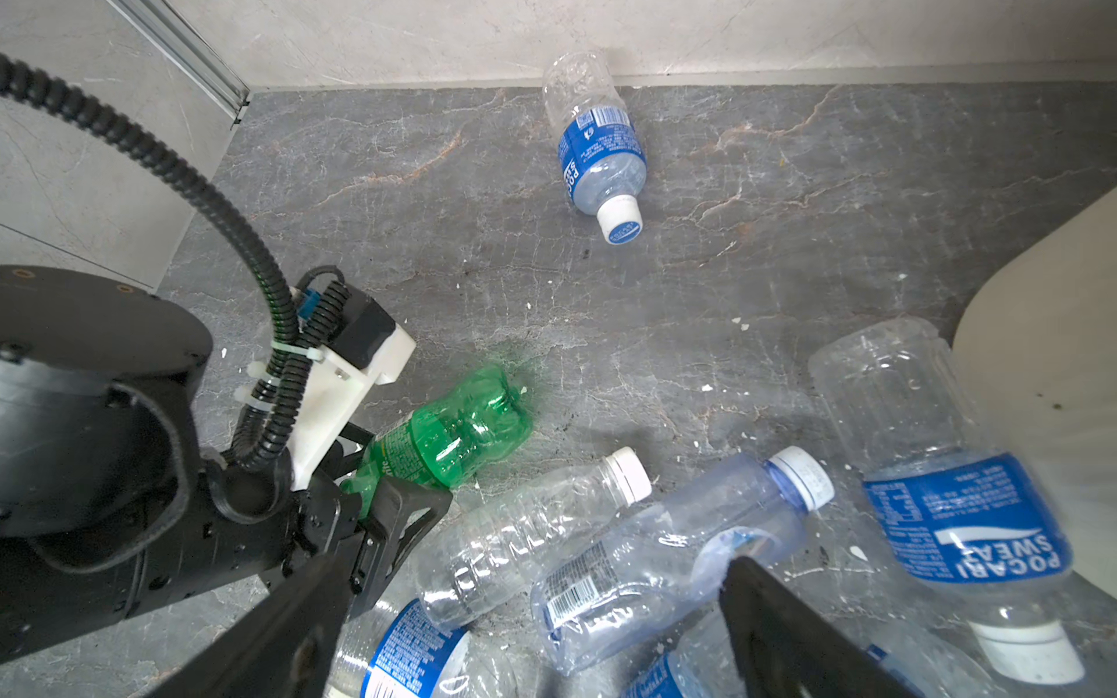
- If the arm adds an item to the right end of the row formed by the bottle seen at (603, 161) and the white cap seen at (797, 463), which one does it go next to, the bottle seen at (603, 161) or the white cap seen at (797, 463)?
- The white cap.
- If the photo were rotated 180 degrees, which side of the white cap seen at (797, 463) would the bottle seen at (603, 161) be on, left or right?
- Right.
